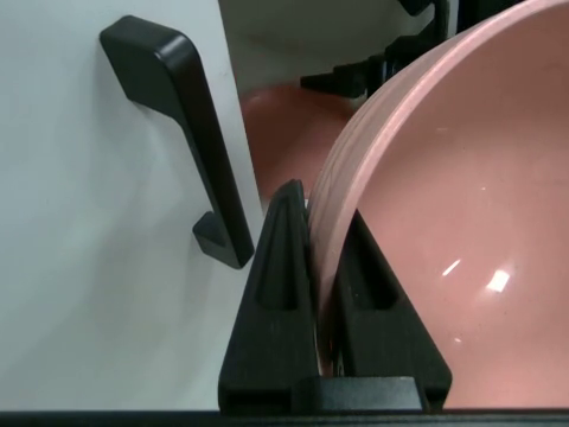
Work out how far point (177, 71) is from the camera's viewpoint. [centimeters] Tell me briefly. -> From where the picture was taken, point (177, 71) is about 8.7cm away.
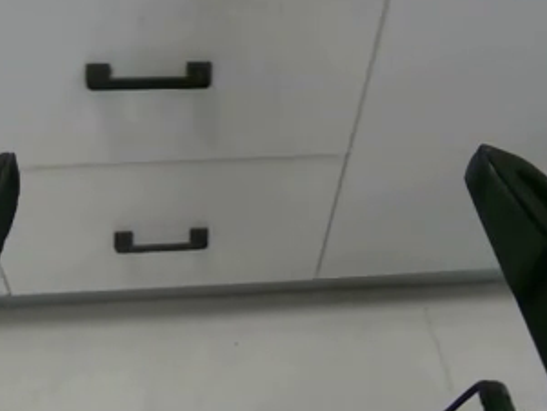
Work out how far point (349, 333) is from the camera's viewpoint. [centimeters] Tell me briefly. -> From where the picture was taken, point (349, 333) is about 79.9cm away.
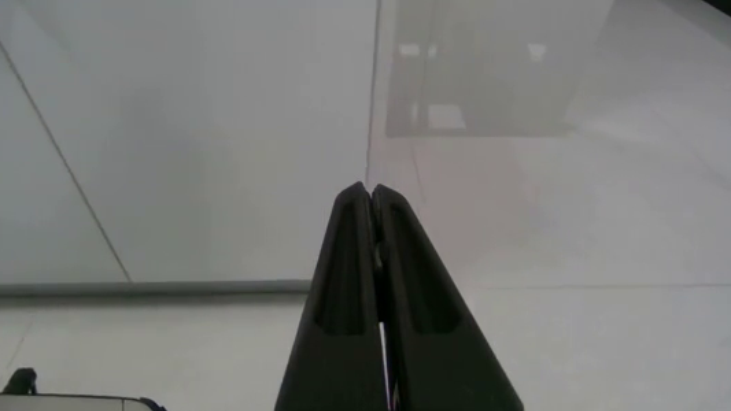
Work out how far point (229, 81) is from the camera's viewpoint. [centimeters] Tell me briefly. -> From where the picture was taken, point (229, 81) is about 48.7cm away.
